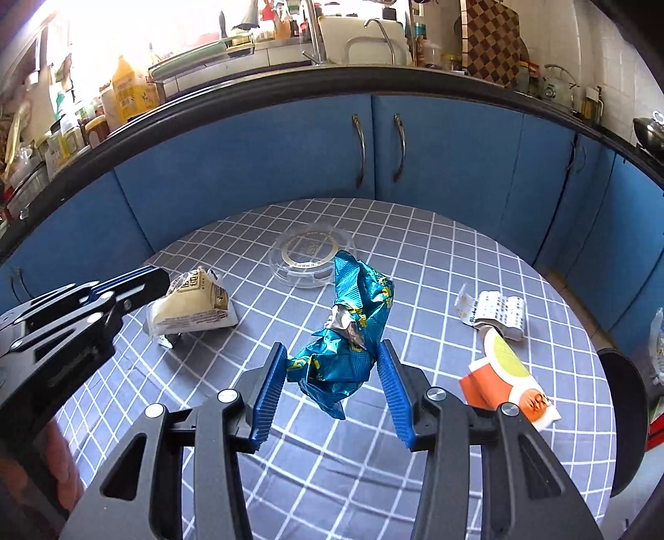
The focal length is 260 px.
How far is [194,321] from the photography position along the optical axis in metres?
0.181

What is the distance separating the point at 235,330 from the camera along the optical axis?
203 mm

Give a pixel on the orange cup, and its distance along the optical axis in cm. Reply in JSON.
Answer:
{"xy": [508, 382], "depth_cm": 11.2}

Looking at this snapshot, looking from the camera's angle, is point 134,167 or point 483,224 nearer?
point 134,167

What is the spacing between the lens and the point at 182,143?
0.251m

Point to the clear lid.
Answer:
(313, 258)

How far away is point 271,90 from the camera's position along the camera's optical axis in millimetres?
245

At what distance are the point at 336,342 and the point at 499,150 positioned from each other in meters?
0.541

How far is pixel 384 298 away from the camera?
13.0cm

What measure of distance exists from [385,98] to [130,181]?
0.376 metres

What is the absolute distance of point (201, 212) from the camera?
1.060 ft

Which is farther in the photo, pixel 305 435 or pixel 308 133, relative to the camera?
pixel 308 133

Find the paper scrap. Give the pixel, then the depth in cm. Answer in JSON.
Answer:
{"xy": [498, 310], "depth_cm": 16.8}

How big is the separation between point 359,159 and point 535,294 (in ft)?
0.969

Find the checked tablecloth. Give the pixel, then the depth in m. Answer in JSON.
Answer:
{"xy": [415, 258], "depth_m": 0.244}

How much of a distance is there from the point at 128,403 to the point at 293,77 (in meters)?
0.400

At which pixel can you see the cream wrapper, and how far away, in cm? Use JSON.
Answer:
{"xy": [191, 305], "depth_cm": 17.8}

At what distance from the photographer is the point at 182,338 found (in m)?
0.201

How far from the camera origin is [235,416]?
6.8 cm

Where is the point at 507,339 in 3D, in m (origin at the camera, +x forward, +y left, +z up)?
(0.169, -0.144, -0.047)

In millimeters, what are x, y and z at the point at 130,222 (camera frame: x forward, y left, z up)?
(285, 298, 89)

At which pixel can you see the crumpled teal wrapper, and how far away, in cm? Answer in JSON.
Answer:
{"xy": [353, 332], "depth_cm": 11.6}

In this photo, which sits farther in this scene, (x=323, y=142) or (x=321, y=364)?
(x=323, y=142)
